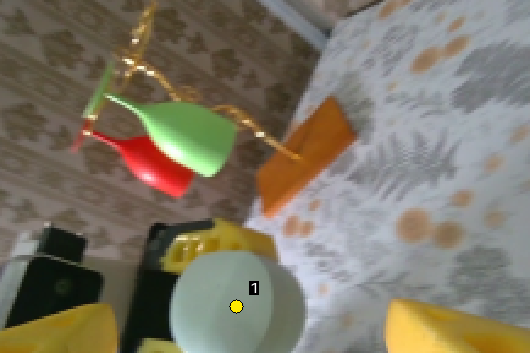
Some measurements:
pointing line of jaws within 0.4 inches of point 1 no
